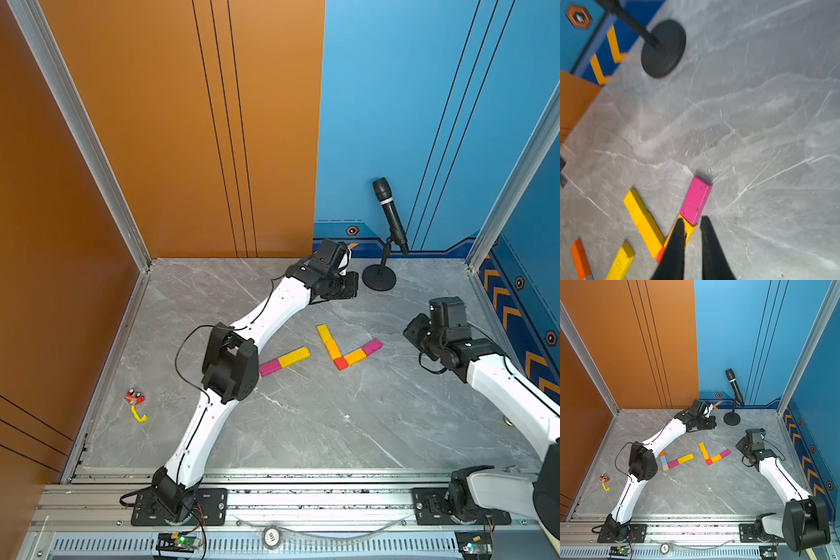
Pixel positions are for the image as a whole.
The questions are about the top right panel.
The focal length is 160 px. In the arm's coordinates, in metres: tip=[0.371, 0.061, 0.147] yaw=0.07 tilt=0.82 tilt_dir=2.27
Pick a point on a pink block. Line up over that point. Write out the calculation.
Pink block: pixel (695, 199)
Going straight down, the gripper lands at: (749, 192)
Offset right in the image ≈ -0.076 m
Offset up in the image ≈ -0.014 m
Image right, in the arm's axes = (cos(yaw), sin(yaw)) = (cos(0.07), sin(0.07)) = (0.998, 0.070)
Image up, in the arm's axes = (-sin(yaw), cos(yaw)) = (-0.070, 0.998)
Move = offset right · image right + offset up · image up = -0.076 · (0.998, 0.070) + (-0.014) · (-0.070, 0.998) = (-0.075, -0.019) m
Goal = tip + move = (0.371, 0.061) + (-0.075, -0.019) = (0.296, 0.042) m
Length of the move = √((-0.075)² + (-0.019)²) = 0.077 m
Already lined up (within 0.02 m)? 0.077 ≥ 0.02, so no
